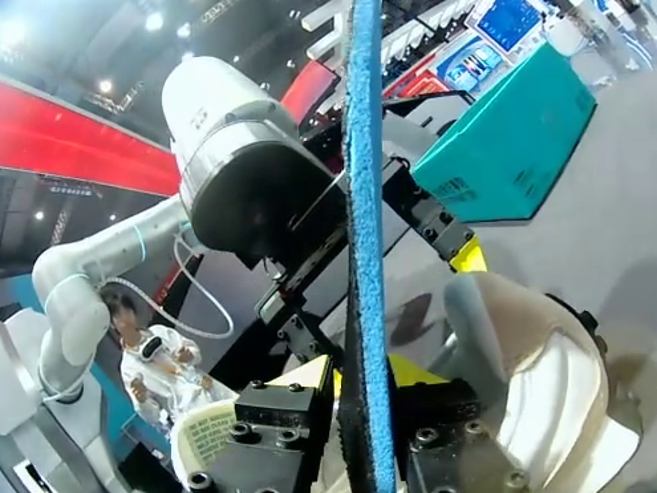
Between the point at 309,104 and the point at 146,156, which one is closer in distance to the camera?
the point at 146,156

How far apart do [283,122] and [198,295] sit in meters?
2.821

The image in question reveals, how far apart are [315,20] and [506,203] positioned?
722.2 centimetres

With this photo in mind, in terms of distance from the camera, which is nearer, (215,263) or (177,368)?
(177,368)

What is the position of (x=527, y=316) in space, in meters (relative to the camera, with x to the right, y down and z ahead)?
(0.063, 0.022, 0.072)

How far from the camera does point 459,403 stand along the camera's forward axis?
67 mm

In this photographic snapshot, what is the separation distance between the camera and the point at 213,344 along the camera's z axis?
259.3 cm

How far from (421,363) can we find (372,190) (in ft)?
0.906

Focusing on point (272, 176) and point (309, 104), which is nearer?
point (272, 176)

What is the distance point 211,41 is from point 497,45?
21.184 ft

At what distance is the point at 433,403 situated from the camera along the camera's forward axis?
0.229 feet

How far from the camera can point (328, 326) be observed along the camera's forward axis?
32.79 inches

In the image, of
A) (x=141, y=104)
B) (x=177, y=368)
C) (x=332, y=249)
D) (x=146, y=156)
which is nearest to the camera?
(x=332, y=249)

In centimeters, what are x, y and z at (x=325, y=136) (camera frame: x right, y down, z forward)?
(-4.2, -105.6, 256.3)

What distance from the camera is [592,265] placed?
148mm

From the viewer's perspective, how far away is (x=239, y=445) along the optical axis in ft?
0.198

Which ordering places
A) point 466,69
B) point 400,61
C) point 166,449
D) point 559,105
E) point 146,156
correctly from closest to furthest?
point 559,105, point 166,449, point 146,156, point 466,69, point 400,61

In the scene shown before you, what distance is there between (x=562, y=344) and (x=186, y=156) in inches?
10.09

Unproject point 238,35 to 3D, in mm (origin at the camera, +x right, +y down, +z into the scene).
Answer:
(-1992, -4341, 4404)

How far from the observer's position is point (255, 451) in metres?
0.059

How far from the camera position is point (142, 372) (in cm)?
119.4

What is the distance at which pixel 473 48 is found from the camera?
5.222 m

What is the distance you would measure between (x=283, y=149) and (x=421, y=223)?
0.080 meters
